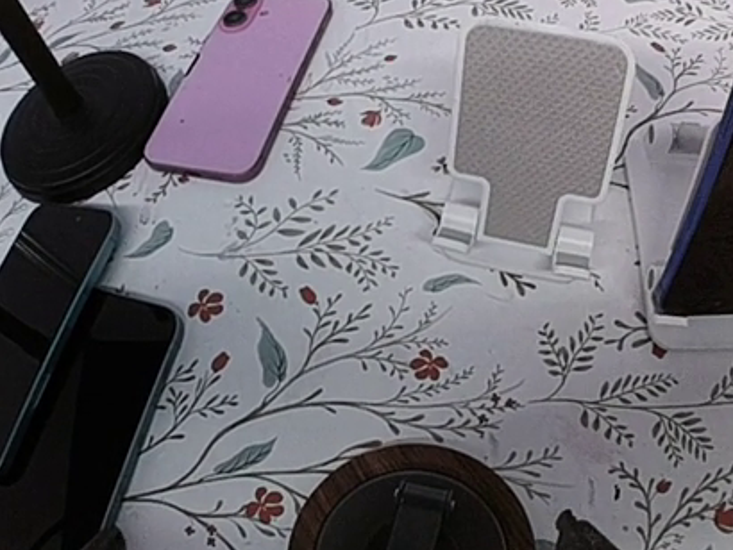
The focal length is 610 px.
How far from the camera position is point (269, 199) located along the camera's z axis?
0.298 m

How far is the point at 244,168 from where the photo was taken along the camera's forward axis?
0.299m

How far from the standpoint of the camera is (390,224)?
0.284 metres

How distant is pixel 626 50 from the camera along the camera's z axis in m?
0.191

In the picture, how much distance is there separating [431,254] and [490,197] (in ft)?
0.147

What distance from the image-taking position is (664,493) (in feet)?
0.704

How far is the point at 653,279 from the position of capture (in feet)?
0.777

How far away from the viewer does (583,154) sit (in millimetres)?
219

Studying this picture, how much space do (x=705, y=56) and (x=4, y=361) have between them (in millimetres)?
421

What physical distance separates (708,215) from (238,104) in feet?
0.794

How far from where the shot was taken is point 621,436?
0.748ft

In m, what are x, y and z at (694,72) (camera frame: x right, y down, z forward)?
(0.194, -0.116, 0.309)

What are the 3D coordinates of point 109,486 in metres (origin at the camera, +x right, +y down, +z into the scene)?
(-0.106, 0.090, 0.229)

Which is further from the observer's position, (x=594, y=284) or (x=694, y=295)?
(x=594, y=284)

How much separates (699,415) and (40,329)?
298 millimetres

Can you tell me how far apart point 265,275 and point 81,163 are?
12.9 centimetres

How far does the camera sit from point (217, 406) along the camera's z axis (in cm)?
25.2

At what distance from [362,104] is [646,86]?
0.529 feet

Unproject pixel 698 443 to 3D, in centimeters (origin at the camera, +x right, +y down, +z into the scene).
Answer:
(13.8, 7.1, 22.1)

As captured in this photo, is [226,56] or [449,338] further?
[226,56]

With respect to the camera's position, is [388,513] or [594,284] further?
[594,284]

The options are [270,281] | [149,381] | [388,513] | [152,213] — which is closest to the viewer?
[388,513]

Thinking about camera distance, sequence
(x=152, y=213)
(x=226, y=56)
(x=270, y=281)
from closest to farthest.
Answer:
1. (x=270, y=281)
2. (x=152, y=213)
3. (x=226, y=56)
